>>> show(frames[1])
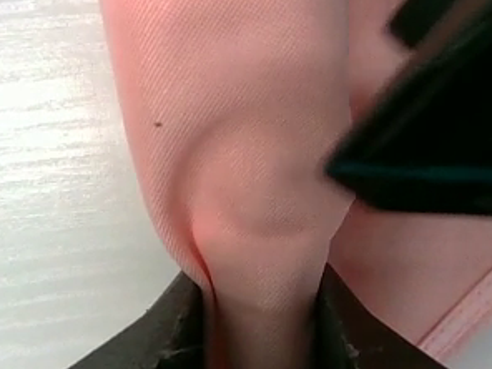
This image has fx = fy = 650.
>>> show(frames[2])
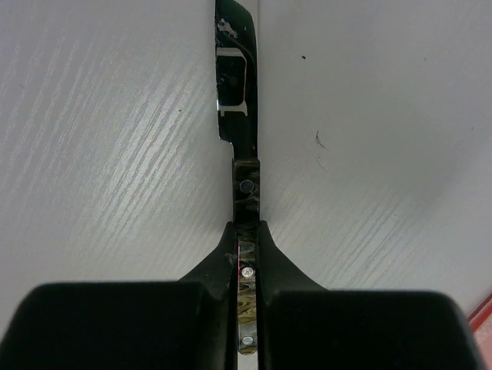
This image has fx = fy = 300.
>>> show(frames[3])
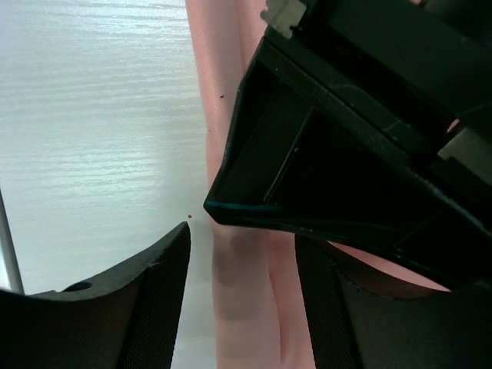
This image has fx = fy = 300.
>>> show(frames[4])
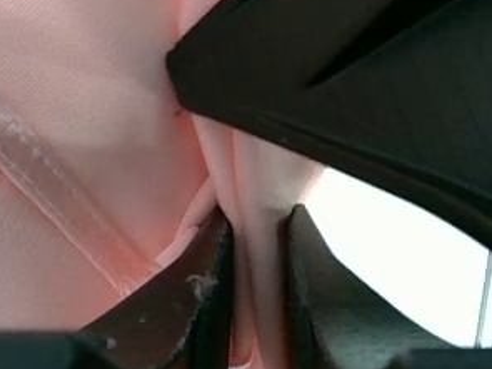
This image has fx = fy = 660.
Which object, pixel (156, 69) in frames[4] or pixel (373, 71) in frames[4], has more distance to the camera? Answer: Pixel (156, 69) in frames[4].
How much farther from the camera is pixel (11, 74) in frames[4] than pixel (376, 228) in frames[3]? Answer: 2.6 centimeters.
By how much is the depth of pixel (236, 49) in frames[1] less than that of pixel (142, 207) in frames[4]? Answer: 2.3 centimeters.
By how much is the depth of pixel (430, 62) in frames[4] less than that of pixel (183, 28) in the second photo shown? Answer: 2.8 centimeters.
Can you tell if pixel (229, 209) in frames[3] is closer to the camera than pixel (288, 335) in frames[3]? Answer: Yep.
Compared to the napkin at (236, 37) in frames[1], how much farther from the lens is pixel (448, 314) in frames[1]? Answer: About 4.9 centimeters.
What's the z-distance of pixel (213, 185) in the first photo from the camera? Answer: About 11.8 centimeters.
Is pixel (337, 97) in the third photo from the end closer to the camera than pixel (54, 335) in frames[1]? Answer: Yep.
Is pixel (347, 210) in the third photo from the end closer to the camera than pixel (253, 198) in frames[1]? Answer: Nope.
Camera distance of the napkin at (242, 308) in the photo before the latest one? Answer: About 16.7 centimeters.
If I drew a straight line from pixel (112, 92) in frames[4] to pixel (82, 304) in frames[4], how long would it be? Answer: About 4.2 centimeters.
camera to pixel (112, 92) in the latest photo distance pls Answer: About 12.6 centimeters.
